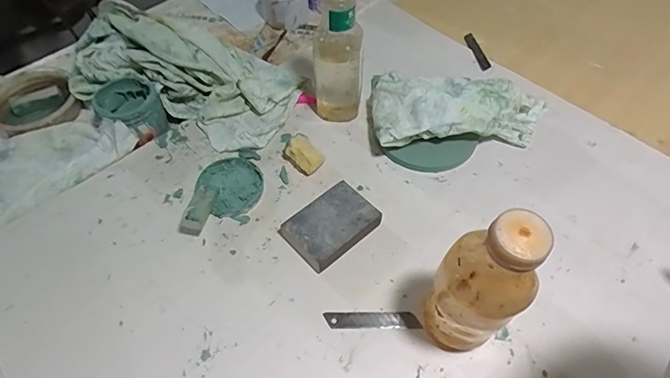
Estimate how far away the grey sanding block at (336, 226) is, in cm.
51.6
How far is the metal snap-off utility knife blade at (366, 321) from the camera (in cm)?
46.7
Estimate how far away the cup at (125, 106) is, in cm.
59.5
